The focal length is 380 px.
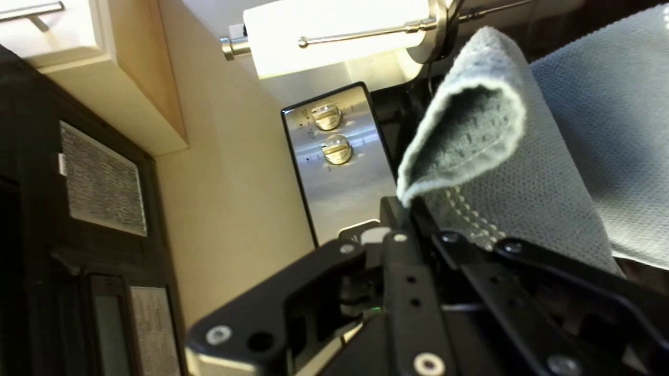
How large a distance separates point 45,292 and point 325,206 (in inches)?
15.11

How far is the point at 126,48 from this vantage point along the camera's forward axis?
1.741 feet

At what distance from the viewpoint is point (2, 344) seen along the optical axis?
30.2 centimetres

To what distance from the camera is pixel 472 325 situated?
0.09m

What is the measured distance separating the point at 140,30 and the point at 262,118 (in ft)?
0.83

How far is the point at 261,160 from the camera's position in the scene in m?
0.74

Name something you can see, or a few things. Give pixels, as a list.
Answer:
- towel [538, 173]

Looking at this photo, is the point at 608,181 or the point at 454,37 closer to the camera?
the point at 608,181

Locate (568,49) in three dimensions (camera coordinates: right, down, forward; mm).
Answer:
(214, -128, 354)

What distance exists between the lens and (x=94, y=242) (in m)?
0.46

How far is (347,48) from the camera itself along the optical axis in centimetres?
62.0

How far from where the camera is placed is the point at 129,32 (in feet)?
1.86

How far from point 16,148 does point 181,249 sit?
1.140 feet

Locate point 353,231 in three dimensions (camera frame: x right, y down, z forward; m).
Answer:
(0.026, 0.068, 0.610)

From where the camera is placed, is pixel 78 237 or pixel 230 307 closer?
pixel 230 307

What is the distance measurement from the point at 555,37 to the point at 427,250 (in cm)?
36.2

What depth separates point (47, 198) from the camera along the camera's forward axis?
400mm

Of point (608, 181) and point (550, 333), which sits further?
point (608, 181)
